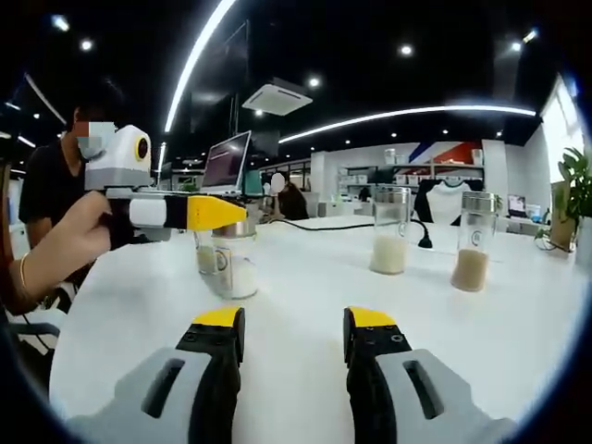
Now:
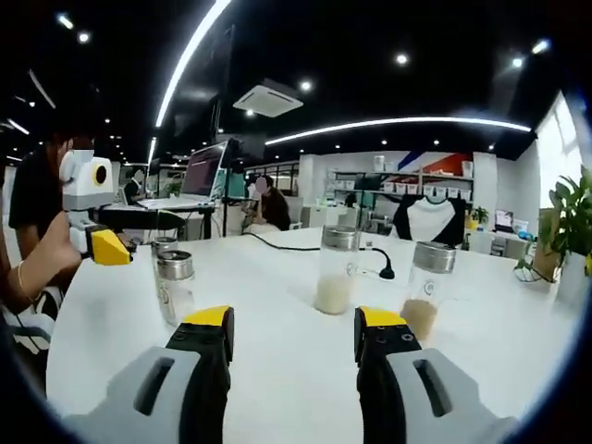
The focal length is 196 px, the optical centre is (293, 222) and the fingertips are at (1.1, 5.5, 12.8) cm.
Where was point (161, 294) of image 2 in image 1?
[214, 261]
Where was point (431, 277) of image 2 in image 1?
[477, 227]
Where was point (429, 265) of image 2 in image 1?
[476, 206]
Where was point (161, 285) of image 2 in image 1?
[216, 248]
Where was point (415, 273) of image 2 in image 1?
[463, 225]
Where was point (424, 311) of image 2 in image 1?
[478, 256]
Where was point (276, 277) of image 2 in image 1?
[322, 250]
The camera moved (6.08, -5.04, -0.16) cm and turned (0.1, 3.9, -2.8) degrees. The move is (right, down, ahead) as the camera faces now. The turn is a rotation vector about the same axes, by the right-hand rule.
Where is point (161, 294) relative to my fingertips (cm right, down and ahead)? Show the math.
In image 1: (214, 261)
Lens distortion: too large to triangulate
Estimated depth ≈ 17.9 cm
Right of the camera ≈ -15.6 cm
Down from the camera ≈ 8.5 cm
Offset = (right, down, depth) − fingertips = (-15.6, 8.5, 17.9) − (1.1, 5.5, 12.8) = (-16.7, 3.0, 5.1) cm
Is that point where the fingertips would close? no
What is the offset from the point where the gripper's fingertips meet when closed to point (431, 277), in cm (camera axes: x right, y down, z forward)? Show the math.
In image 1: (477, 227)
Lens distortion: too large to triangulate
Estimated depth ≈ 16.6 cm
Right of the camera ≈ 14.8 cm
Down from the camera ≈ 5.9 cm
Offset = (right, down, depth) − fingertips = (14.8, 5.9, 16.6) − (1.1, 5.5, 12.8) = (13.7, 0.4, 3.8) cm
Is that point where the fingertips would close? no
